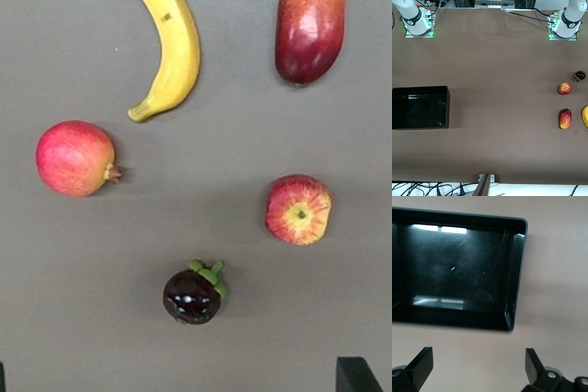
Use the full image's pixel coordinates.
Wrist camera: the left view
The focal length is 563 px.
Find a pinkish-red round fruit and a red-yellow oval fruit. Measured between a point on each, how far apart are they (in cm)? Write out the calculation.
Pinkish-red round fruit: pixel (77, 159), depth ≈ 54.3 cm
Red-yellow oval fruit: pixel (310, 20), depth ≈ 50.9 cm
Offset across the image ≈ 25.3 cm
Depth offset = 54.3 - 50.9 = 3.4 cm
Distance = sqrt(offset across the image^2 + depth offset^2) = sqrt(25.3^2 + 3.4^2) = 25.5 cm
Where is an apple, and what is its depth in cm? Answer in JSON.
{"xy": [299, 211], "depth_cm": 54.0}
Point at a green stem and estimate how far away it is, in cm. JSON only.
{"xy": [210, 273], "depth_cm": 59.5}
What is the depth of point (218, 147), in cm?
59.6
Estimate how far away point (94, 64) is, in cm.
59.0
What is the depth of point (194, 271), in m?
0.60
